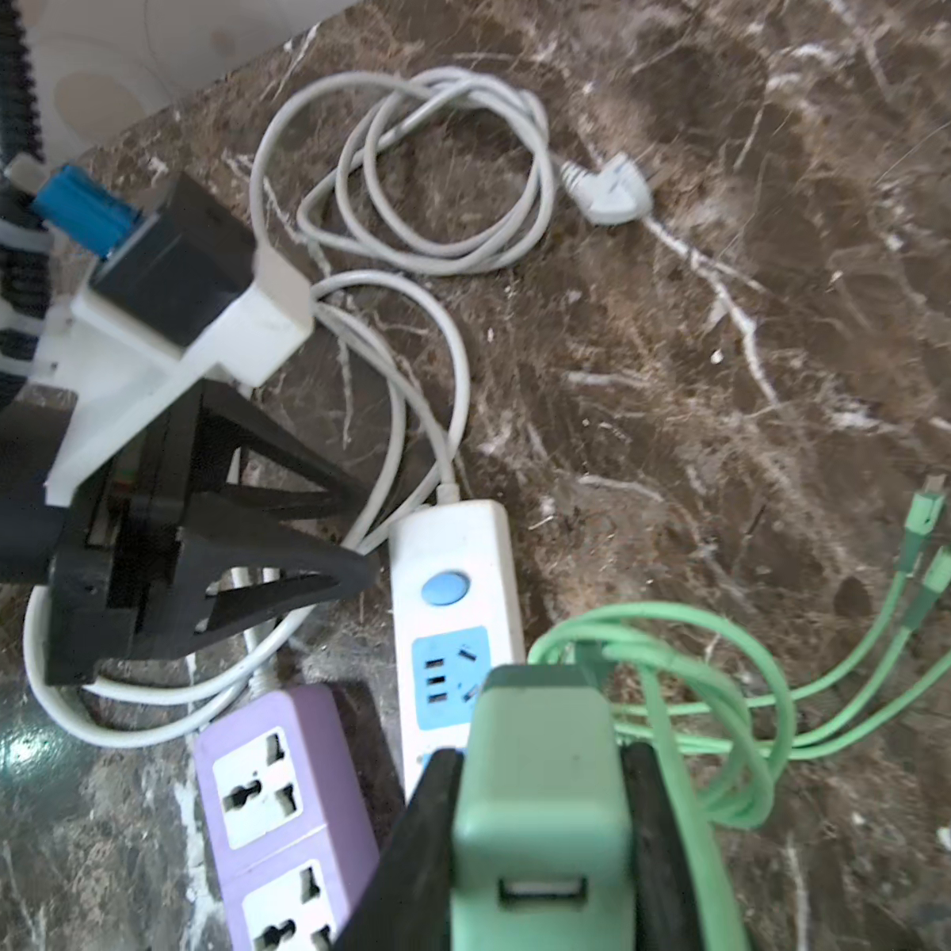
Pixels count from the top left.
Question: Trading the positions of the round blue switch and the plug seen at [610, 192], which of them, the round blue switch or the plug, moves to the right?
Answer: the round blue switch

Question: Sliding the plug away from the purple power strip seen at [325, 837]? Push it right or left, as the camera sees it?
Answer: right

Question: If a waterline drawn on the image rose steadily from its bottom edge, which of the purple power strip or the plug would it reach last?
Answer: the plug

Question: If the image is read out row by row starting from the top, is the plug reached after the round blue switch?
Answer: no

